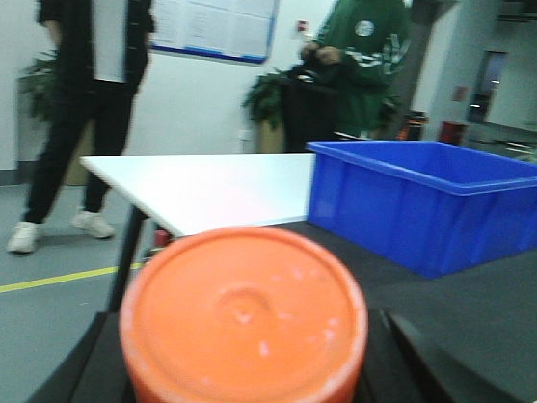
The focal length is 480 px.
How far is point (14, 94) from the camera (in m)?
3.191
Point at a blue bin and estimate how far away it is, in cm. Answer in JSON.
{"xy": [431, 199], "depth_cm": 82.7}
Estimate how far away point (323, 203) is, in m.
1.037
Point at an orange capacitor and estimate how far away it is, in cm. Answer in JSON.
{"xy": [244, 331], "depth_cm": 8.6}
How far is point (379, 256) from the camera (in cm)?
92.5
